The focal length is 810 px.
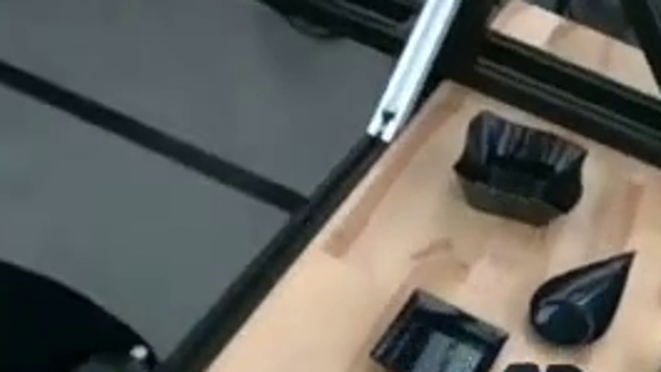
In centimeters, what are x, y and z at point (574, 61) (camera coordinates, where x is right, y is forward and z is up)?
(22.2, 72.8, 11.4)

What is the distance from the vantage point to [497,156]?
558 mm

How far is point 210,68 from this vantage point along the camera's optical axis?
2.09 m

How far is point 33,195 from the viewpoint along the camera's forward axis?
5.551 ft

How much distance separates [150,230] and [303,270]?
3.949 ft

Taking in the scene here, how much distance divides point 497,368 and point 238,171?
1.40 meters

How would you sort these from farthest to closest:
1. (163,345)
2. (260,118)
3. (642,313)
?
1. (260,118)
2. (163,345)
3. (642,313)

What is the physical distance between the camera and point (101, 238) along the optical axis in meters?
1.62

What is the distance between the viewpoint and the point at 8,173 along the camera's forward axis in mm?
1732

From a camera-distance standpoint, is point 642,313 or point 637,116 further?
point 637,116

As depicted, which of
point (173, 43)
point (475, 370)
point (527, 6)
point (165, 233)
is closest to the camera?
point (475, 370)

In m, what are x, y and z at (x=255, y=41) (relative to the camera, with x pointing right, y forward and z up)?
(-0.178, 2.204, 0.365)

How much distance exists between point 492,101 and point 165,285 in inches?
40.15

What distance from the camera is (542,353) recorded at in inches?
18.34

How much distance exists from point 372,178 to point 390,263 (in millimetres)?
81

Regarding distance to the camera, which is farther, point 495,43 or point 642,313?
point 495,43

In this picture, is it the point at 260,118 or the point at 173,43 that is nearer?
the point at 260,118

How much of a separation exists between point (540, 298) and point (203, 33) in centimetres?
182.6

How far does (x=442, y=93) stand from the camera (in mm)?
660

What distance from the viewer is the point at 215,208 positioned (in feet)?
5.65

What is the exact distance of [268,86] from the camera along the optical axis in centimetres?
206.6

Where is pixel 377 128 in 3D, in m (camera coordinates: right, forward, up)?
(0.037, 0.607, 0.041)

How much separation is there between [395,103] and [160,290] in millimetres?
1026
